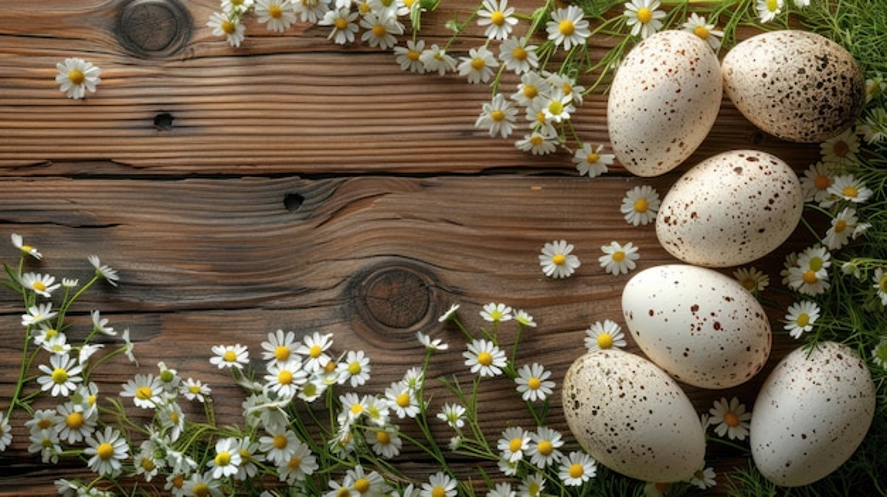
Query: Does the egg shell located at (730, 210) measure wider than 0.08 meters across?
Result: no
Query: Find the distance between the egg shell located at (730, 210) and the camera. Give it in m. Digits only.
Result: 0.626
